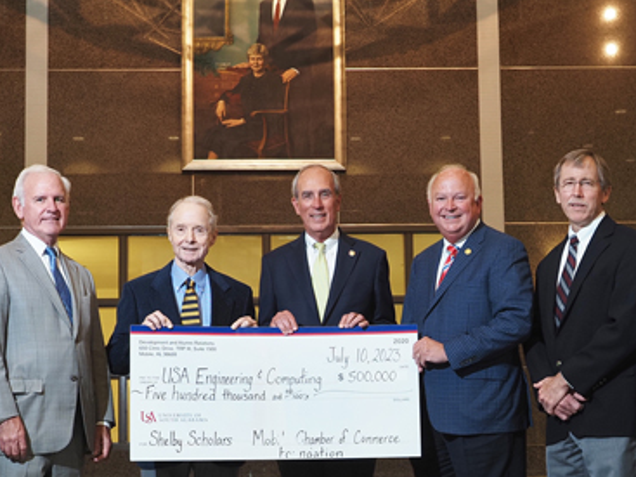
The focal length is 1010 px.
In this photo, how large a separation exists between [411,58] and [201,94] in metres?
1.61

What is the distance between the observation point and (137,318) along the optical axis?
3.87m

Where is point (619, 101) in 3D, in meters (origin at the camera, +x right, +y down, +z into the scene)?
(2.28, -1.03, 7.78)

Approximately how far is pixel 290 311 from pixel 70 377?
0.90 meters

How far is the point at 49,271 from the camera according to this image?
3.69m

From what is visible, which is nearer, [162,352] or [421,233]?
[162,352]

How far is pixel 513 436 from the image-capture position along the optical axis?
12.3ft

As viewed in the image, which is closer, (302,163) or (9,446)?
(9,446)

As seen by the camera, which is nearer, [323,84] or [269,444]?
[269,444]

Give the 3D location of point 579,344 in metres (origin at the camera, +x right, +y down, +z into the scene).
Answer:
(0.95, 0.38, 3.71)

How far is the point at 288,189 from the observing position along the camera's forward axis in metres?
7.55

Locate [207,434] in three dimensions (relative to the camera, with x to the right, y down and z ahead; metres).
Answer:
(-0.41, 0.72, 3.69)

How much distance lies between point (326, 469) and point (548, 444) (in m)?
0.84

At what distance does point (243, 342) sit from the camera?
3.76 m

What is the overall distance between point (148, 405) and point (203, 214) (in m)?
0.74

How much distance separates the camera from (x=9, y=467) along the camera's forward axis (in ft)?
11.5

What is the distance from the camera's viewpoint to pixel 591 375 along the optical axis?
142 inches

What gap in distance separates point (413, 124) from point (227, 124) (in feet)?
4.57

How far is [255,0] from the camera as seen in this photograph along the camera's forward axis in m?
7.67

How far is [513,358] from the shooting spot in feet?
12.5

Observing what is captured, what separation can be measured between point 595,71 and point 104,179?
12.4ft
